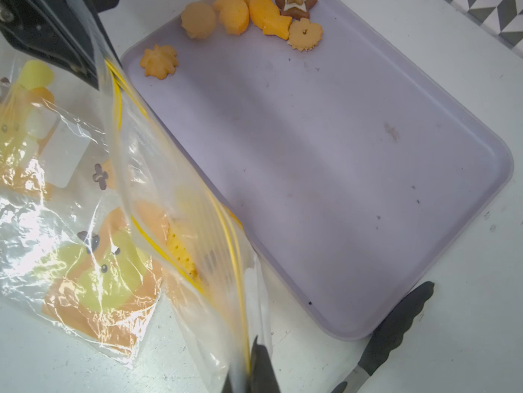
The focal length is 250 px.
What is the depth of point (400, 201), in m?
0.266
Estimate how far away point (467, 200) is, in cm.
26.7
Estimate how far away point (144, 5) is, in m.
0.337
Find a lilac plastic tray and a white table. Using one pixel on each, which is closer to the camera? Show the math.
Lilac plastic tray: at (342, 162), depth ≈ 27.7 cm
White table: at (13, 375), depth ≈ 22.2 cm
Compare the depths: 22.2 < 27.7
Closer to the camera: white table
